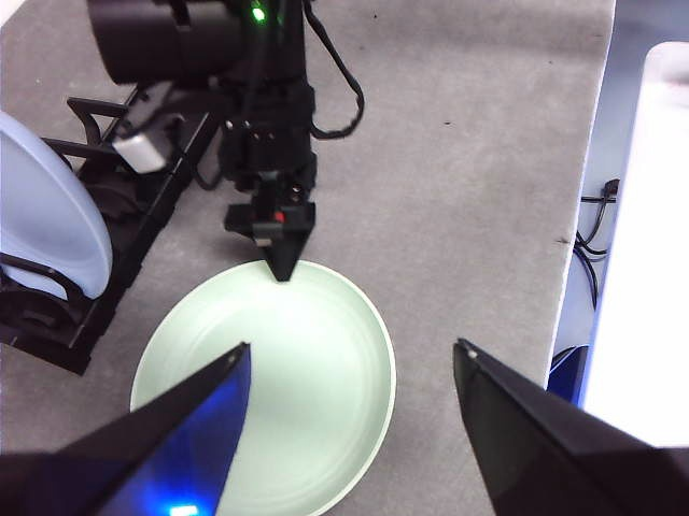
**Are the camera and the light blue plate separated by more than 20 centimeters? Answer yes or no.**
Yes.

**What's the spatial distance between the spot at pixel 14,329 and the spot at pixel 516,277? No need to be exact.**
40 centimeters.

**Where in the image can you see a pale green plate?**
269,387

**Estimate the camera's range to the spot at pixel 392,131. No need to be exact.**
49 centimeters.

